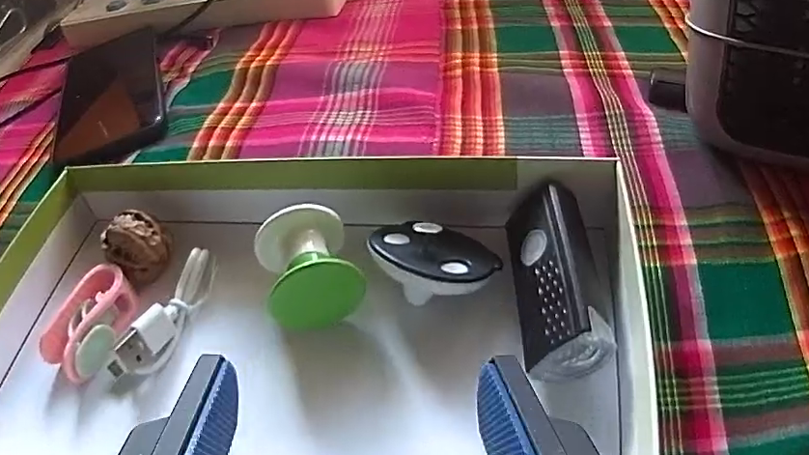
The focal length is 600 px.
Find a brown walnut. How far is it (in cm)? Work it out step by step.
Pixel: (136, 238)
Edge pixels: (111, 219), (164, 272)
Size in pixels = √((164 − 111)² + (272 − 219)²) = 75 px
Real size ≈ 3.1 cm
Depth = focal length × real size ÷ size in pixels = 600 × 3.1 ÷ 75 = 24.8 cm
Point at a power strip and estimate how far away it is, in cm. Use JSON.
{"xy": [228, 5], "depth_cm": 40.6}
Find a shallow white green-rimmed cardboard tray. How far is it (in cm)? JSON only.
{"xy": [338, 172], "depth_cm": 22.6}
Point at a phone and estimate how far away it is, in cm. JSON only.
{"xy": [110, 104], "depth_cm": 34.9}
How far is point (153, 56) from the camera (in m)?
0.385
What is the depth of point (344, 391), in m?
0.191
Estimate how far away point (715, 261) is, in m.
0.198
